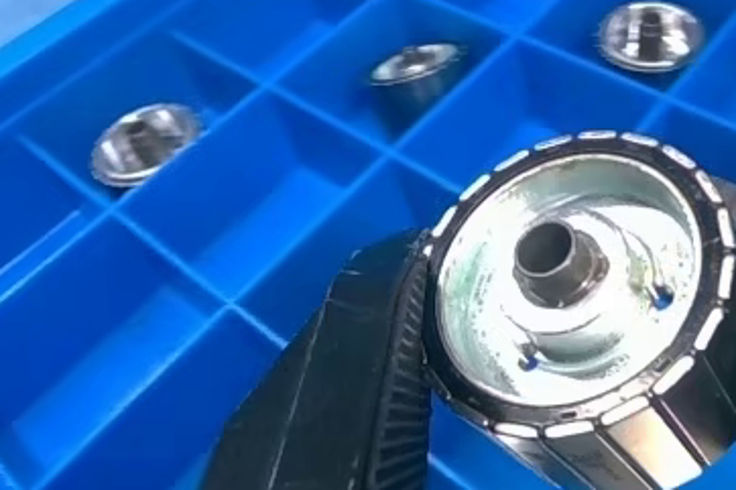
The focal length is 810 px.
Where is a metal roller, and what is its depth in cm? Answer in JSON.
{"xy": [584, 291], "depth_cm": 8.6}
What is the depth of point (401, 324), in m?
0.079
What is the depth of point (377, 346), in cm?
7.4
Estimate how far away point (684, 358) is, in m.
0.077
